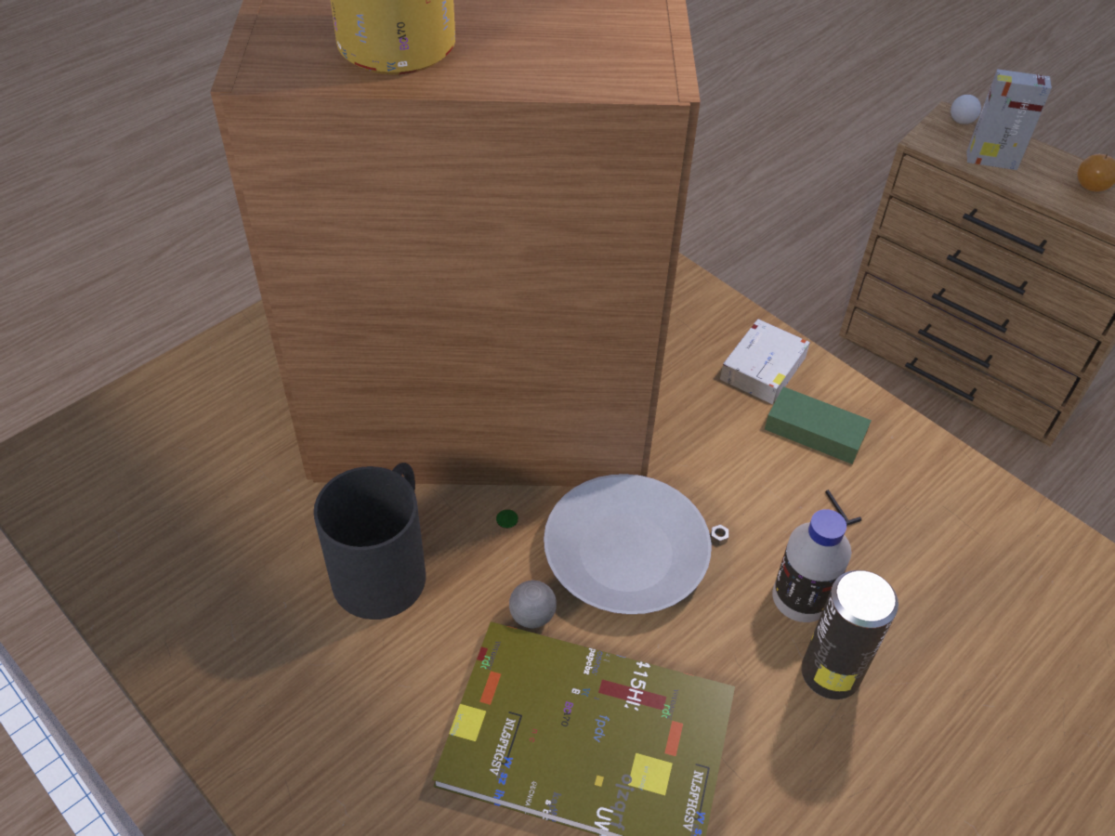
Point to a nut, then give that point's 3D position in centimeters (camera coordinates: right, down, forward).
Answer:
(719, 530), at (15.8, 11.0, 107.1)

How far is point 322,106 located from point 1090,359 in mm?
1921

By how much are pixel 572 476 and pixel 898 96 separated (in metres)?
2.544

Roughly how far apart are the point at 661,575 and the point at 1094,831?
41.3cm

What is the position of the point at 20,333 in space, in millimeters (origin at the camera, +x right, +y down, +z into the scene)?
(-1227, -192, 2510)

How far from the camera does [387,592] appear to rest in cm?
97.2

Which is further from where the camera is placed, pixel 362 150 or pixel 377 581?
pixel 377 581

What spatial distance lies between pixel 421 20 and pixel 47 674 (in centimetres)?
163.8

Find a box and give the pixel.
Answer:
(764, 360)

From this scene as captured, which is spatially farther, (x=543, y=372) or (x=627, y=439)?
(x=627, y=439)

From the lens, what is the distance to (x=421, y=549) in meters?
0.988

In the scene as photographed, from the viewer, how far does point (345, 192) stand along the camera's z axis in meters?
0.825

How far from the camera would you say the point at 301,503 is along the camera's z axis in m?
1.084

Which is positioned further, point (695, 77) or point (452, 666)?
point (452, 666)

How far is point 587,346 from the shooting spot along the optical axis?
952 millimetres

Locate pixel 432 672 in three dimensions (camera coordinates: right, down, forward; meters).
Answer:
(-0.110, 0.225, 0.969)

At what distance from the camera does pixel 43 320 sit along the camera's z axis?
8.327ft

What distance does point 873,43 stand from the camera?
133.88 inches

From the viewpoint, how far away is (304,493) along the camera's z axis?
1.092 metres
